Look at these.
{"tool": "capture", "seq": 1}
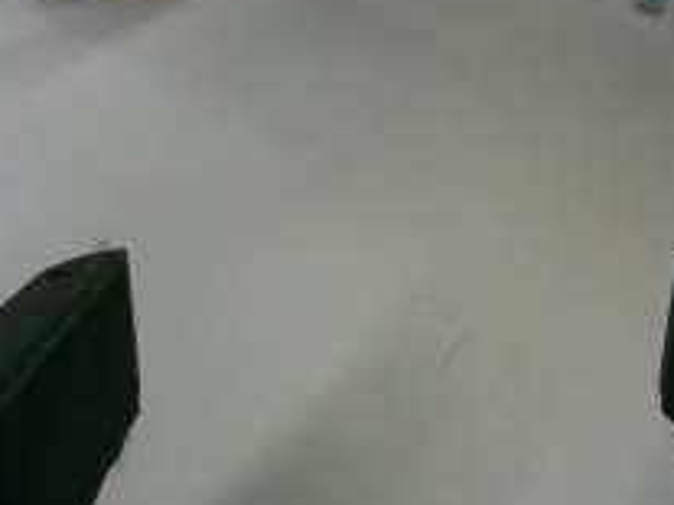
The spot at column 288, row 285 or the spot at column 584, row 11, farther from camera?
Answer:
the spot at column 584, row 11
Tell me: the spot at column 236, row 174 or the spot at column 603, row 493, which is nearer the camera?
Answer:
the spot at column 603, row 493
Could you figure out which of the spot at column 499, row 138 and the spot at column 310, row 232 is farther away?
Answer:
the spot at column 499, row 138
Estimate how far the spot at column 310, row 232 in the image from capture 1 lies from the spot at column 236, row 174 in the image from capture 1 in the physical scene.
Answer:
roughly 2.8 centimetres
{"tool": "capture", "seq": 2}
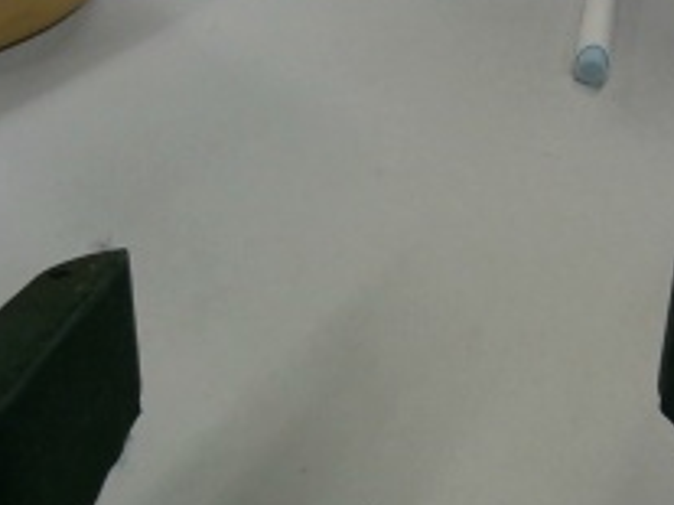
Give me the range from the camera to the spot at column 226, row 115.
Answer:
roughly 21.4 centimetres
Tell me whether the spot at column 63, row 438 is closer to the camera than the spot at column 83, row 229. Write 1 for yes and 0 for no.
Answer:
1
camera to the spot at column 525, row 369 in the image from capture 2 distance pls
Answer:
roughly 18.2 centimetres
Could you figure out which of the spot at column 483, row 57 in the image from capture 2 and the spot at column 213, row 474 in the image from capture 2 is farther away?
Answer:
the spot at column 483, row 57 in the image from capture 2
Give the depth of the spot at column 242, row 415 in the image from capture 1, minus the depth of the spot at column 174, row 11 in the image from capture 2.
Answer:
-8.4 centimetres
